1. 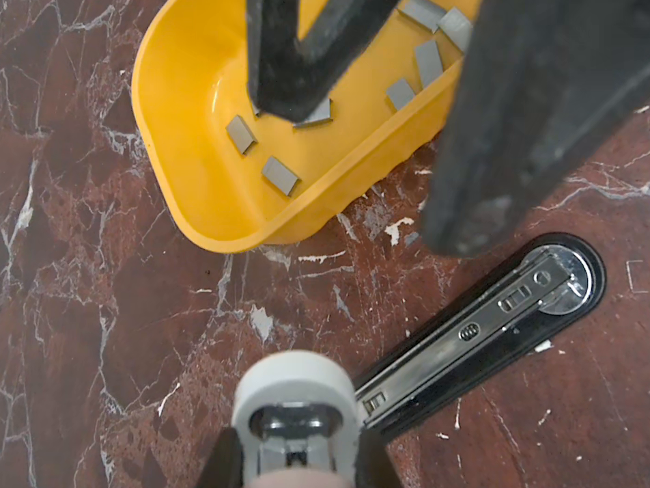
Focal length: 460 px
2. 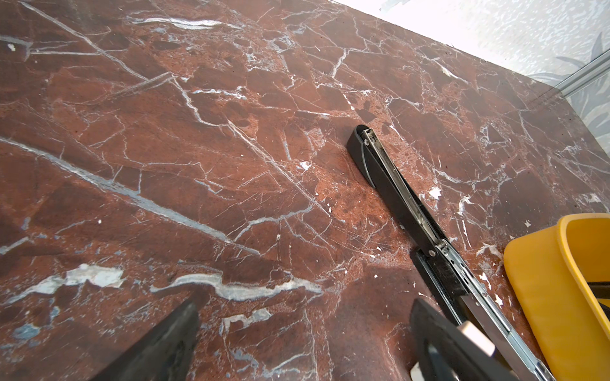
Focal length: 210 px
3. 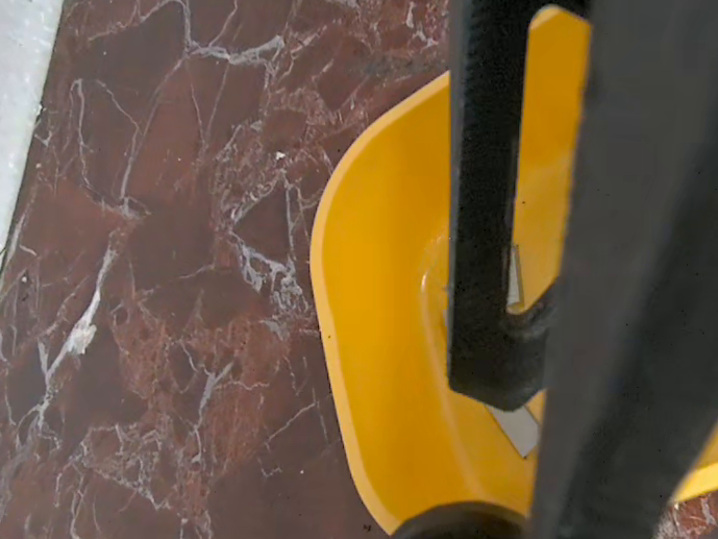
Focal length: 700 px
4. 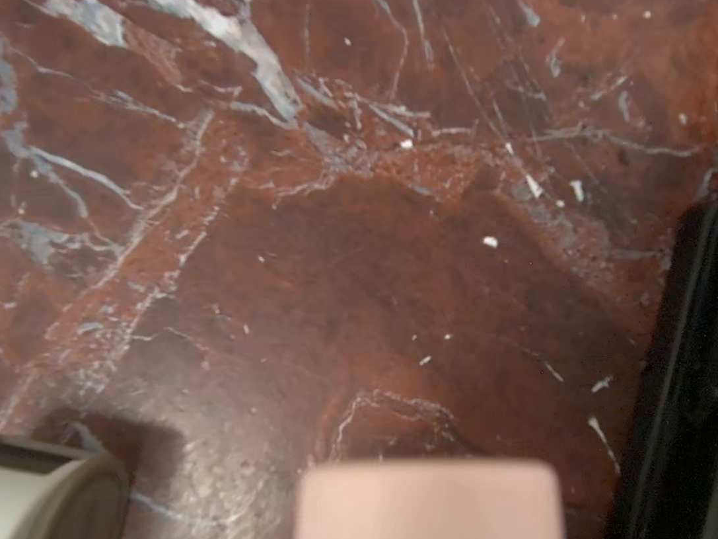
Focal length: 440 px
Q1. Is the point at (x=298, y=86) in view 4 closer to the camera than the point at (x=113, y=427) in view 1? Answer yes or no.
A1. Yes

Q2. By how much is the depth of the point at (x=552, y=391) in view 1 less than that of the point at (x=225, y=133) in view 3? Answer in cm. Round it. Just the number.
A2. 22

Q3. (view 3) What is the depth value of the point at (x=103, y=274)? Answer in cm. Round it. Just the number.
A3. 47

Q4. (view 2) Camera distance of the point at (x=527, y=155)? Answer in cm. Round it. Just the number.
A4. 39

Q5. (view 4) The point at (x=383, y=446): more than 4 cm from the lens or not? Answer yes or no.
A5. Yes

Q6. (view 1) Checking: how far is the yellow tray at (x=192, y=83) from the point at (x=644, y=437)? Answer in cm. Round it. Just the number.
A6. 31

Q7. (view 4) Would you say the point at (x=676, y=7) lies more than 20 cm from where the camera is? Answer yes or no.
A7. No

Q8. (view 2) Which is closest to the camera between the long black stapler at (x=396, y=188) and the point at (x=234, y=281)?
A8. point at (x=234, y=281)

